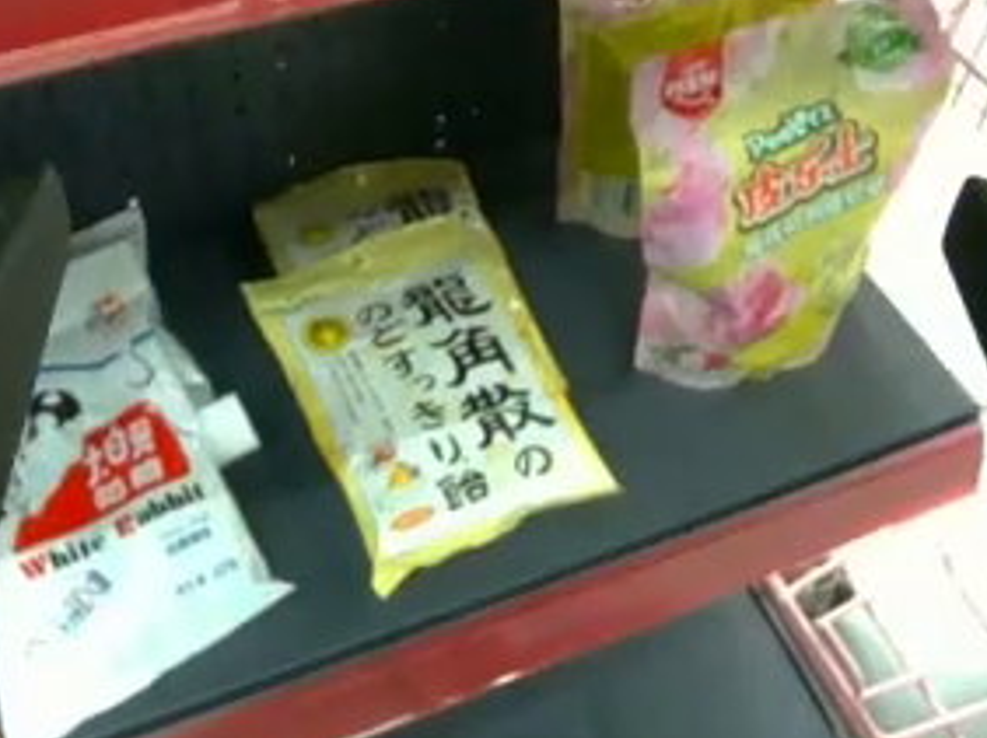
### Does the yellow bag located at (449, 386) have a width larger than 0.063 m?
Yes

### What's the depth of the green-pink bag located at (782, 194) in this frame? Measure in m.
0.544 m

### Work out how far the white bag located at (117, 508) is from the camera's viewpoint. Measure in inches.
20.7 in

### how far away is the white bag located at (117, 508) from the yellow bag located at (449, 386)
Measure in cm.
17.0 cm

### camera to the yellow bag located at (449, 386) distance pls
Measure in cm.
58.1 cm

